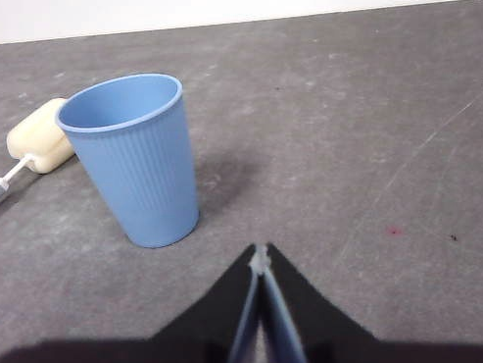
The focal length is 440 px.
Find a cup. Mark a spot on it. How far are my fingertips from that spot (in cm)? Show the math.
Where the fingertips would meet: at (261, 254), depth ≈ 13.4 cm
Cup: at (123, 126), depth ≈ 24.0 cm
Forward = object depth − fingertip depth = 24.0 − 13.4 = 10.6 cm
Right of the fingertips ≈ -7.5 cm
Down from the fingertips ≈ -4.9 cm
Straight-line distance = √(forward² + right² + down²) = √(10.6² + (-7.5)² + (-4.9)²) = 13.9 cm
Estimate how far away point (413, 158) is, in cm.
36.0
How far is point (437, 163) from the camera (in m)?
0.350
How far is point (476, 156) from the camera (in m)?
0.348
